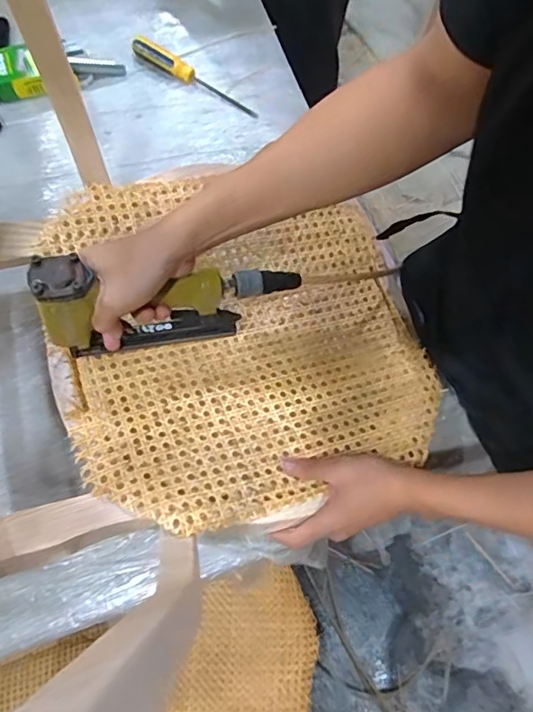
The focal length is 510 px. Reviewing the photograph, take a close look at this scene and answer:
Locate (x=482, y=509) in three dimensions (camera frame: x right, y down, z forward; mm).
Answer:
(191, 136, 451)

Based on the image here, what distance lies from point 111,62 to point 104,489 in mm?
715

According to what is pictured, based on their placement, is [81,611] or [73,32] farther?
[73,32]

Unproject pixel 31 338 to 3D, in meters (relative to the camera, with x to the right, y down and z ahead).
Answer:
(-0.302, -0.023, 0.653)

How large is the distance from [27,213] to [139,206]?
9.87 inches

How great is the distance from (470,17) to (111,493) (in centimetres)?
47.3

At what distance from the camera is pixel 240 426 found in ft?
1.831

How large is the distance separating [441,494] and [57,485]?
42.2 cm

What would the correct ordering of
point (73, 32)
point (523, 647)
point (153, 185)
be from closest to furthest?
1. point (153, 185)
2. point (73, 32)
3. point (523, 647)

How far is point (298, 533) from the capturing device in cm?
49.9

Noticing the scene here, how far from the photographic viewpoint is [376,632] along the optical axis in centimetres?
122.8

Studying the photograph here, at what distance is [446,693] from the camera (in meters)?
1.188

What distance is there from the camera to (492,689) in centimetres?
120.3

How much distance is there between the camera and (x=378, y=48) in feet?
6.870

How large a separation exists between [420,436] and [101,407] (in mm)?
356

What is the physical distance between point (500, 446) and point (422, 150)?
0.335m

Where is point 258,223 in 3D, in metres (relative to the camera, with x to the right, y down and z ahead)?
(-0.007, -0.118, 0.452)

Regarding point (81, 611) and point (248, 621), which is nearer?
point (81, 611)

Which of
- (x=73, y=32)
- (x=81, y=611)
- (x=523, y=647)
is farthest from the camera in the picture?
(x=523, y=647)

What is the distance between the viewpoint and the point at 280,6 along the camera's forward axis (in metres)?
1.185

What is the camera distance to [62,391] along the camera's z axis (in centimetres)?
54.6

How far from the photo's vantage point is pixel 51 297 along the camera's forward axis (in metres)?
0.428

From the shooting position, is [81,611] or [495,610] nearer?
[81,611]
